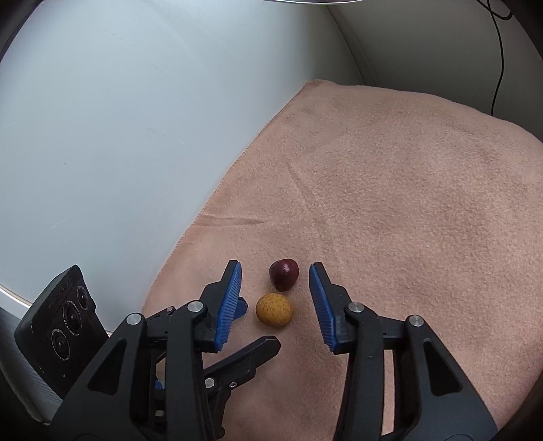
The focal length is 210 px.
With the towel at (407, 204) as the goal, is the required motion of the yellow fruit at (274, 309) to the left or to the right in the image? right
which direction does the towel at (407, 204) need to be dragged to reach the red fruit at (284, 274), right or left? left
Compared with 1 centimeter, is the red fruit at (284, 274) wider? yes
